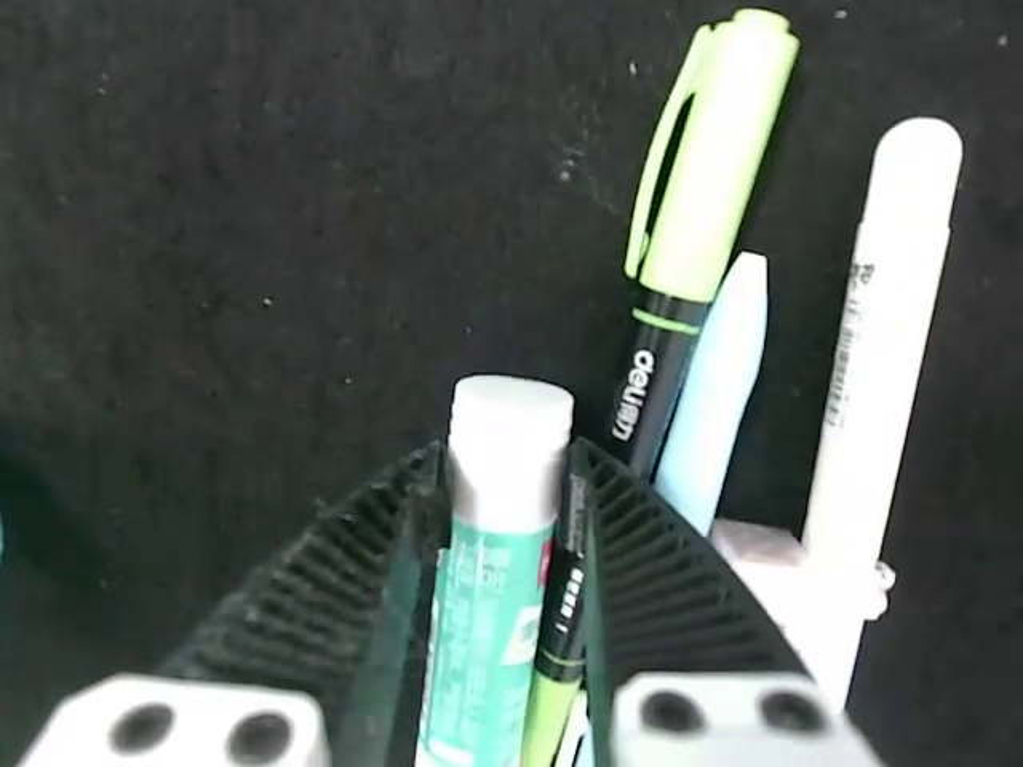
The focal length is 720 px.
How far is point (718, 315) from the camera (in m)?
0.12
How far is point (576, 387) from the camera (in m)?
0.14
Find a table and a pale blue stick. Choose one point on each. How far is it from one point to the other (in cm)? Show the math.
Table: pixel (240, 192), depth ≈ 13.0 cm
Pale blue stick: pixel (710, 400), depth ≈ 12.8 cm
Difference across the image ≈ 9.1 cm
Depth difference = 13.0 − 12.8 = 0.2 cm
Distance = √(difference across the image² + depth difference²) = √(9.1² + 0.2²) = 9.1 cm
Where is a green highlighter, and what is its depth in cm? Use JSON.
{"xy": [704, 192], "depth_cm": 11.7}
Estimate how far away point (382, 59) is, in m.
0.12
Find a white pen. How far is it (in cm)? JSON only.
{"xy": [887, 306], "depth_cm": 11.9}
